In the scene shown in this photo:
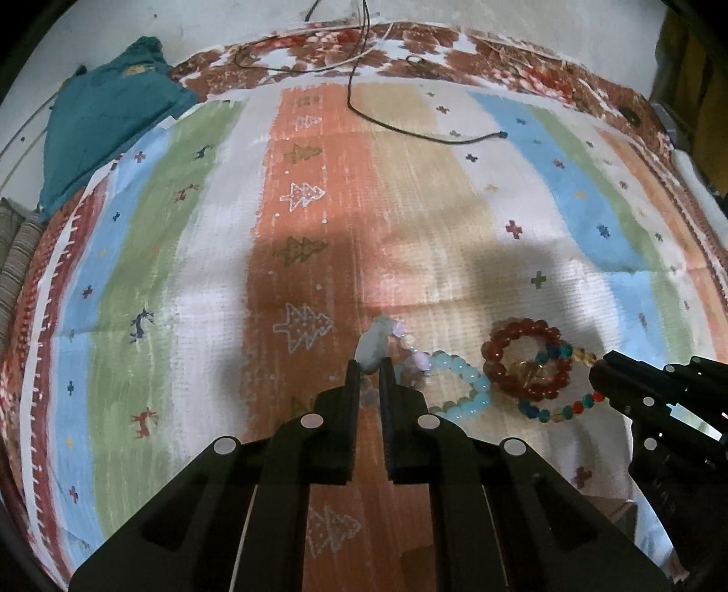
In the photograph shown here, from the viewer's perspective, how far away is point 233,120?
0.309 meters

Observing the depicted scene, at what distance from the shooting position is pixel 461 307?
0.198 m

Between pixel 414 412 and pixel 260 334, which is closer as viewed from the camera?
pixel 414 412

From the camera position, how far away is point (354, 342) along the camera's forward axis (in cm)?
18.6

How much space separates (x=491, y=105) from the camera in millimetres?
353

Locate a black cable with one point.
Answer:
(407,133)

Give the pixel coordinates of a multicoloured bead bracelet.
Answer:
[562,410]

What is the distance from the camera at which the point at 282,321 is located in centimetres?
18.8

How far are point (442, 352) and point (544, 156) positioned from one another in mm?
324

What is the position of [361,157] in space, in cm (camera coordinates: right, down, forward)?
(-0.7, -14.9, 26.6)

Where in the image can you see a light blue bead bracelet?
(462, 387)

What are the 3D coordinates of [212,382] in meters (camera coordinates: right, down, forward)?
(-0.107, 0.056, 0.164)

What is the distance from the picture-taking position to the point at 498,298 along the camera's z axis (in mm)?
200

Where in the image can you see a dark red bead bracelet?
(496, 346)

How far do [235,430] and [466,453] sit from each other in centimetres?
14.7

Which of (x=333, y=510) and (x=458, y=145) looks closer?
(x=333, y=510)

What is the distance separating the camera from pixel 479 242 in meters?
0.219

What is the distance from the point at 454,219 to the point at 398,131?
15.0cm

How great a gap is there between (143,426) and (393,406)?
0.198 meters

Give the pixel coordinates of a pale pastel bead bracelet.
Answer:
[372, 351]

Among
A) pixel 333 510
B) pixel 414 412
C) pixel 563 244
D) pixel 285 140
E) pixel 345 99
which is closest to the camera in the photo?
pixel 414 412

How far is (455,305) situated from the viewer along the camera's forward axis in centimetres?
19.8
